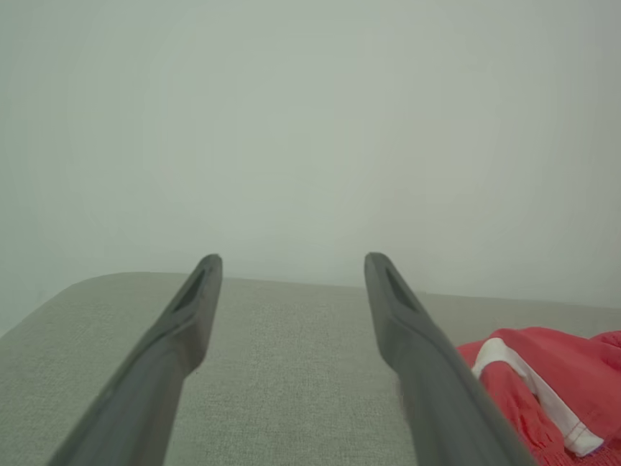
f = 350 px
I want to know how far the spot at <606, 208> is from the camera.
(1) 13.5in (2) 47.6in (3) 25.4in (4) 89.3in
(3) 25.4in

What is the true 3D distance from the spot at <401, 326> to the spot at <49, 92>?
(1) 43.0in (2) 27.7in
(2) 27.7in

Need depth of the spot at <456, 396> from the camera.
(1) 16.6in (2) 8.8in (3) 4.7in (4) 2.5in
(4) 2.5in

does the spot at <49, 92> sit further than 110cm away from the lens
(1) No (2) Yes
(1) No

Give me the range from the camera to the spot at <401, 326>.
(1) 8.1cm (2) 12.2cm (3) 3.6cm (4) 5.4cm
(1) 8.1cm

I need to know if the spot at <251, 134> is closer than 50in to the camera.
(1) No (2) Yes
(2) Yes

